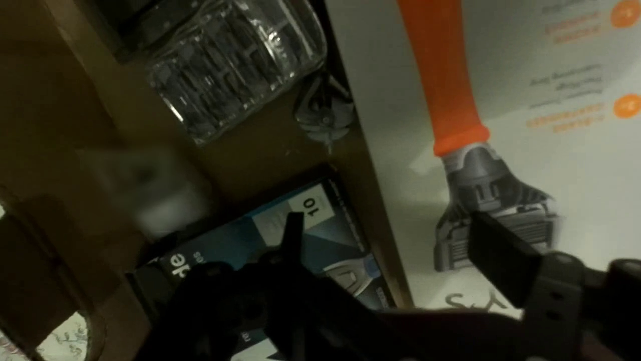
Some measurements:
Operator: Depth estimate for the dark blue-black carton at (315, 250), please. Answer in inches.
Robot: 7.3 inches
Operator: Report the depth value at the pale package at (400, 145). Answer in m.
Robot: 0.153 metres
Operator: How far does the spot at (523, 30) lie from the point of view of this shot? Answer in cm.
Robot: 12.9 centimetres
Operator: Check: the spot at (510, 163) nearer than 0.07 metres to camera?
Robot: no
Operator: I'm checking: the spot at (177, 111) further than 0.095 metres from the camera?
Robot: yes
